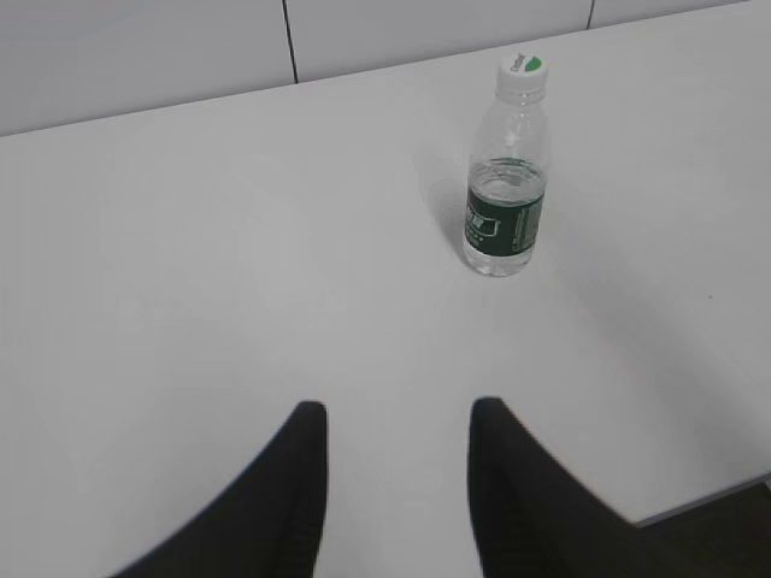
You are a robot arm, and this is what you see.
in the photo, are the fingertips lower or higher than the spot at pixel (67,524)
The fingertips are higher in the photo.
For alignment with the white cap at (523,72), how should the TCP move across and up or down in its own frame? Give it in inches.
Shift 3.1 inches right and 2.4 inches up.
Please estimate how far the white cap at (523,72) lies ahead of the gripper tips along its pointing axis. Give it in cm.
28.0 centimetres or so.
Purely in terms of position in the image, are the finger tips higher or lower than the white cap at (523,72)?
In the image, the finger tips appear lower than the white cap at (523,72).
